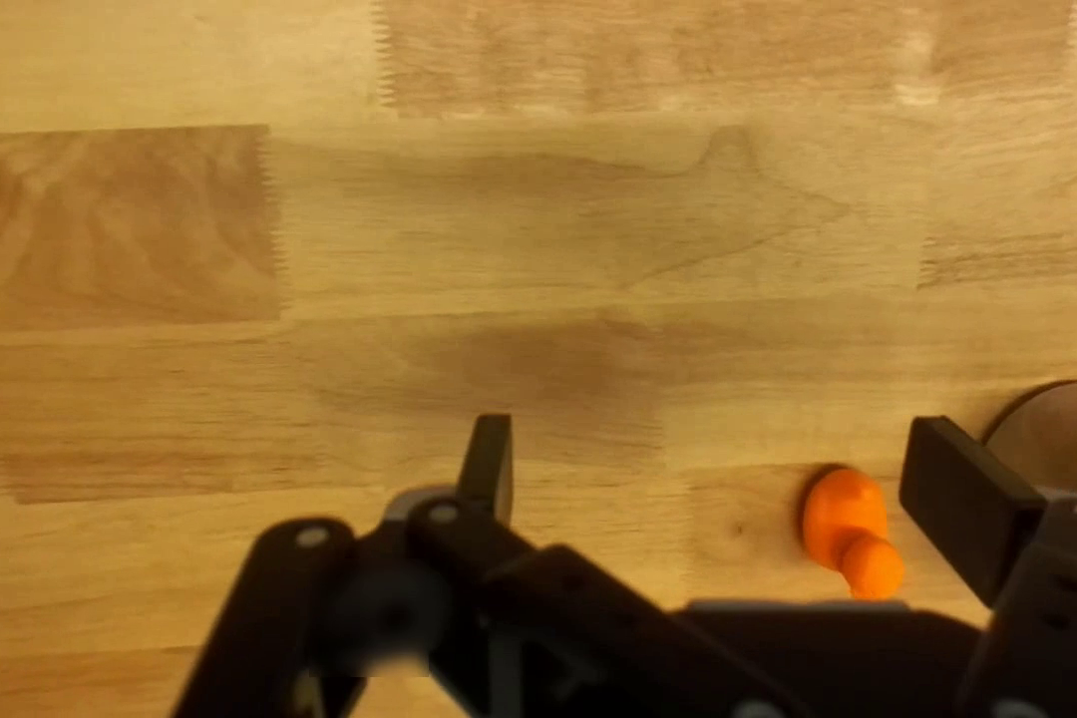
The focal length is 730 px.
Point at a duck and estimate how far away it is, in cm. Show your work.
Pixel: (842, 514)
Endpoints: (803, 548), (887, 524)
Span in pixels = sqrt((887 - 803)^2 + (548 - 524)^2) = 87 px
Real span: about 3.8 cm
Depth = focal length * real span / span in pixels = 730 * 3.8 / 87 = 31.9 cm
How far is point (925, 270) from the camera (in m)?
0.32
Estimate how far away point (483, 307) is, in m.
0.31
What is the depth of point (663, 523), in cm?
34.4
